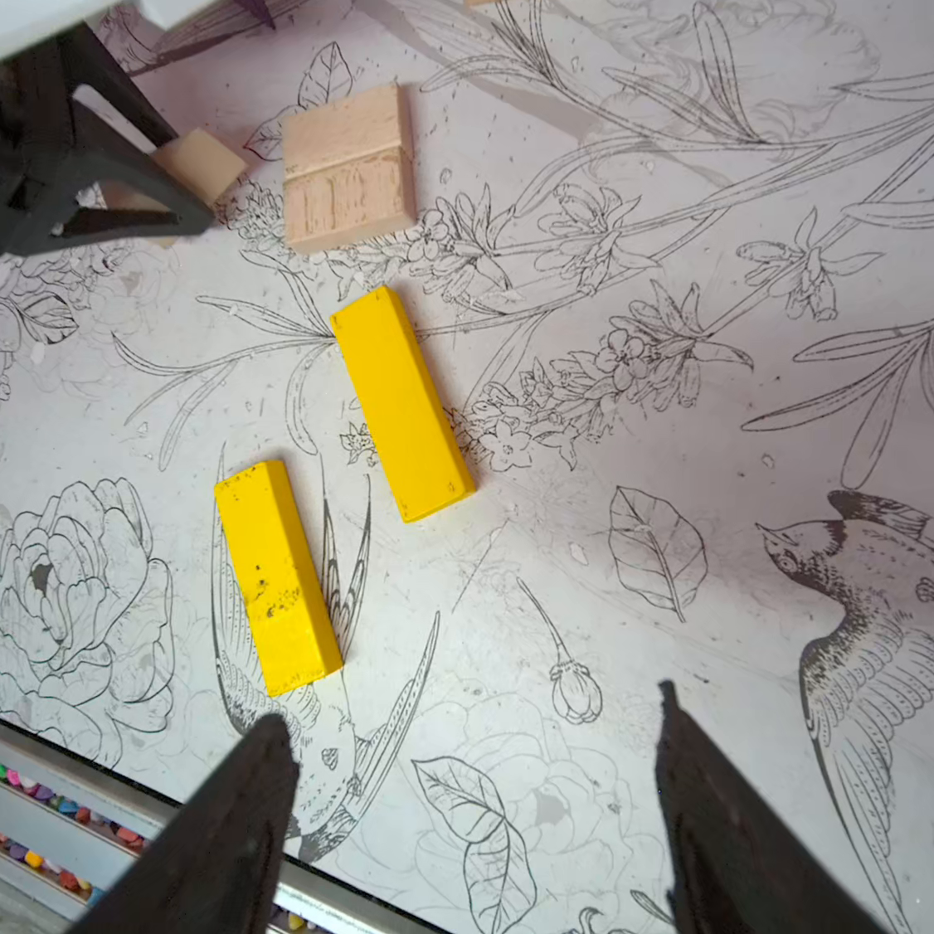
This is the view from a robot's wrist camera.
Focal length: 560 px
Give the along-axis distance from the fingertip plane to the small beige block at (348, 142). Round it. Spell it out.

Twenty-two centimetres

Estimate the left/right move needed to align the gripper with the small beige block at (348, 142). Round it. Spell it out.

Left: six centimetres

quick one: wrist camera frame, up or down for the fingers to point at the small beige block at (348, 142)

Up

